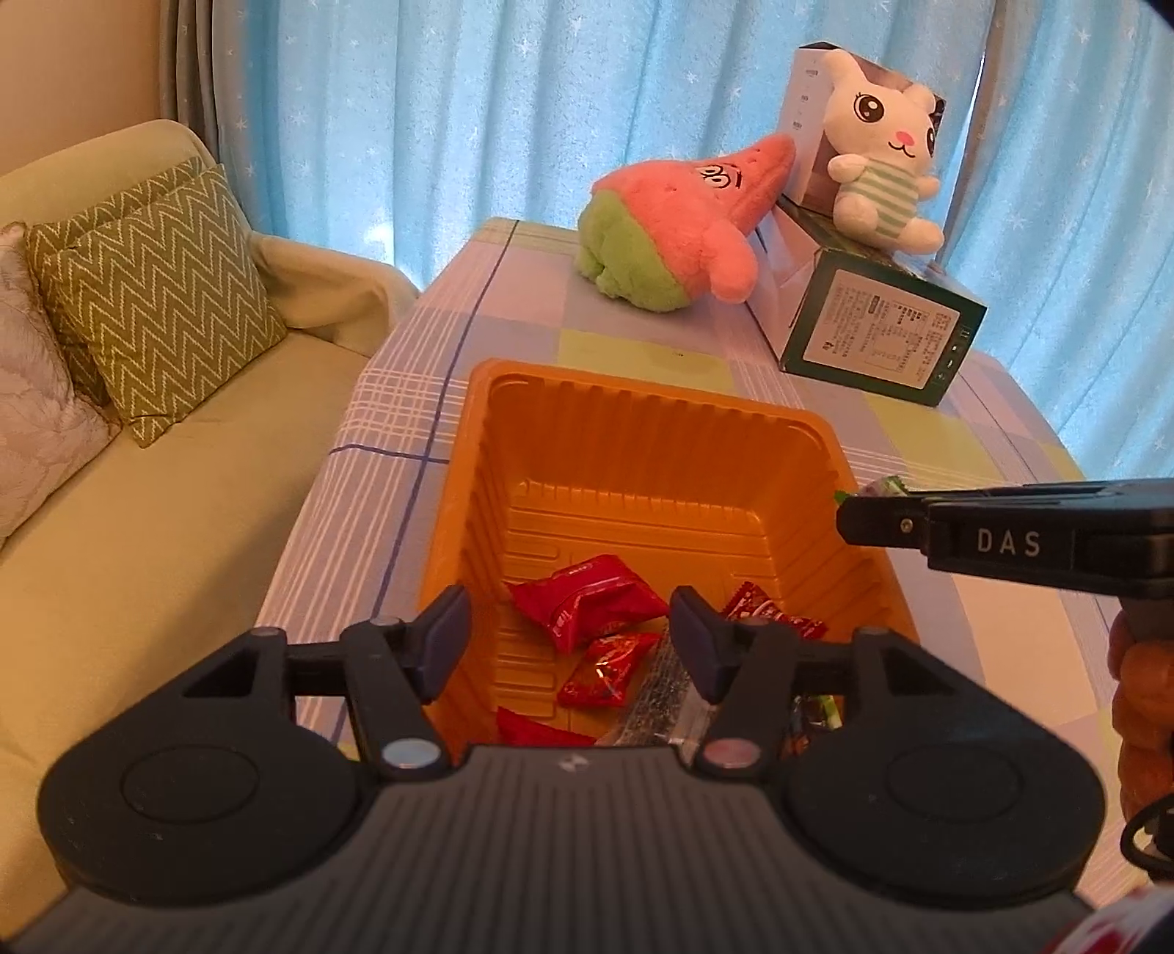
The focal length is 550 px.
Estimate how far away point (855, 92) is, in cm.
35.4
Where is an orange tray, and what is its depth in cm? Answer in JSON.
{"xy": [711, 492], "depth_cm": 33.2}
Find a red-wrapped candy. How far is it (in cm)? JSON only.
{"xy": [515, 730], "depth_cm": 20.0}
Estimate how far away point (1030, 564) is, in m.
0.098
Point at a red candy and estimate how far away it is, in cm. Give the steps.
Position in the image: (596, 597)
Edge pixels: (532, 620), (640, 578)
Apparent size = sqrt((640 - 532)^2 + (620 - 578)^2) = 116 px
Actual size ≈ 5.3 cm
Depth = focal length * actual size / apparent size = 550 * 5.3 / 116 = 25.1 cm
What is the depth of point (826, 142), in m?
0.415
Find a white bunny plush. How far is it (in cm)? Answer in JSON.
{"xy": [878, 130], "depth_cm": 35.6}
